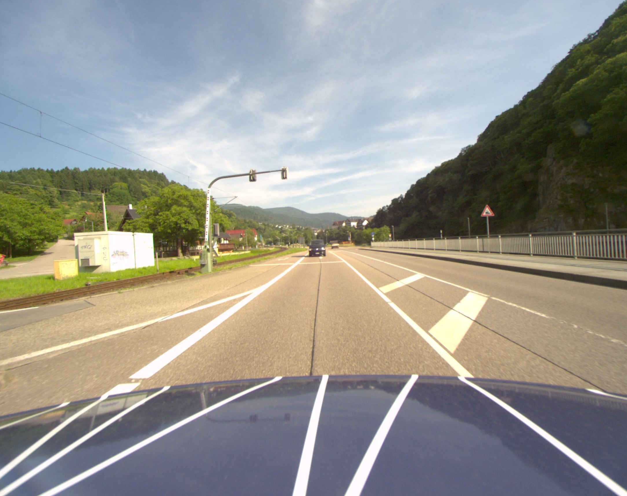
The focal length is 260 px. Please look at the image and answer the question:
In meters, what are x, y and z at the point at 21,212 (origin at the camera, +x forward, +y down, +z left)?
(45.82, -5.91, 47.68)

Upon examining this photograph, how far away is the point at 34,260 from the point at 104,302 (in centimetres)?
5121

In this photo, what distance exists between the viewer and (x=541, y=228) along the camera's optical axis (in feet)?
214

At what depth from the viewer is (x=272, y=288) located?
10.0m

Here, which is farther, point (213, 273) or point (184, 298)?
point (213, 273)

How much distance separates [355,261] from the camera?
68.5ft

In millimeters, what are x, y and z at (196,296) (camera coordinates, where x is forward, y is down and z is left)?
(9188, 1642, 3901)

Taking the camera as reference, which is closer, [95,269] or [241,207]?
[95,269]

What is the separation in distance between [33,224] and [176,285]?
187 feet

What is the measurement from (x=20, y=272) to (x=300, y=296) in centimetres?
3783

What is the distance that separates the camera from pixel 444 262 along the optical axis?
52.9 ft

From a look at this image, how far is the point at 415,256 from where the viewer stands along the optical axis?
2185cm

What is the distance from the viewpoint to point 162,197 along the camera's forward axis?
46.5m

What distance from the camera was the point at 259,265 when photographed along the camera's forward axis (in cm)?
2140

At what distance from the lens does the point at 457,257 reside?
16.6m

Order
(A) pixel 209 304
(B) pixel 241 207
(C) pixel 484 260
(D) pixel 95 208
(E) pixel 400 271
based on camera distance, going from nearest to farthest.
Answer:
(A) pixel 209 304 → (E) pixel 400 271 → (C) pixel 484 260 → (B) pixel 241 207 → (D) pixel 95 208

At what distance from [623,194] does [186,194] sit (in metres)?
86.9

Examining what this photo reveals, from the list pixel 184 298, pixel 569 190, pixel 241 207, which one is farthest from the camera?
pixel 569 190

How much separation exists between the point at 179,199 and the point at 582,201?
8512 cm

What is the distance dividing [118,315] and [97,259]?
52.4 feet

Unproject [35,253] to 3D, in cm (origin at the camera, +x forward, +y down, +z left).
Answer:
(5366, 105, 5322)

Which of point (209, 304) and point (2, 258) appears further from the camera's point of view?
point (2, 258)

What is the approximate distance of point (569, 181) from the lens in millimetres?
64439
